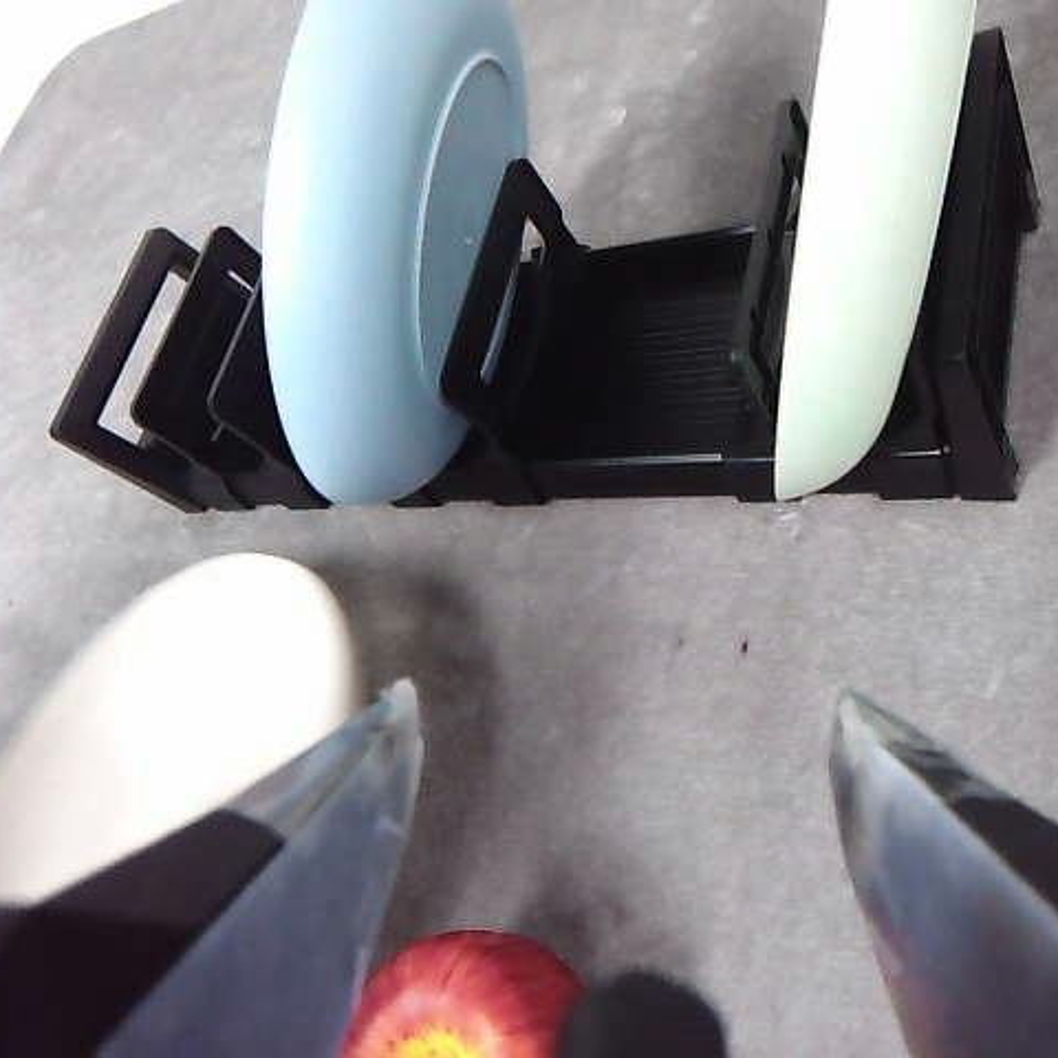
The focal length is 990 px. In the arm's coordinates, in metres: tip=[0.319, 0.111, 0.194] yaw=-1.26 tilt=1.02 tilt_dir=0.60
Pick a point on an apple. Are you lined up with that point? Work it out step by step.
Apple: pixel (466, 997)
Going straight down, the gripper lands at: (905, 958)
Offset right in the picture: about -0.101 m
Offset up in the picture: about -0.012 m
Picture right, in the arm's axes = (cos(yaw), sin(yaw)) = (cos(-1.26), sin(-1.26)) = (0.306, -0.952)
Picture up, in the arm's axes = (-sin(yaw), cos(yaw)) = (0.952, 0.306)
Move = offset right * picture right + offset up * picture up = -0.101 * (0.306, -0.952) + (-0.012) * (0.952, 0.306) = (-0.042, 0.092) m
Goal = tip + move = (0.319, 0.111) + (-0.042, 0.092) = (0.277, 0.203) m
Distance to move = sqrt((-0.042)^2 + 0.092^2) = 0.101 m
Lined up (within 0.02 m)? 0.101 >= 0.02, so no
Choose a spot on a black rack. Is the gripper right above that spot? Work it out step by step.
Black rack: pixel (633, 331)
Going straight down, the gripper lands at: (905, 958)
Offset right in the picture: about -0.071 m
Offset up in the picture: about 0.244 m
Picture right, in the arm's axes = (cos(yaw), sin(yaw)) = (cos(-1.26), sin(-1.26)) = (0.306, -0.952)
Picture up, in the arm's axes = (-sin(yaw), cos(yaw)) = (0.952, 0.306)
Move = offset right * picture right + offset up * picture up = -0.071 * (0.306, -0.952) + 0.244 * (0.952, 0.306) = (0.211, 0.142) m
Goal = tip + move = (0.319, 0.111) + (0.211, 0.142) = (0.530, 0.253) m
Distance to move = sqrt(0.211^2 + 0.142^2) = 0.254 m
Lined up (within 0.02 m)? 0.254 >= 0.02, so no
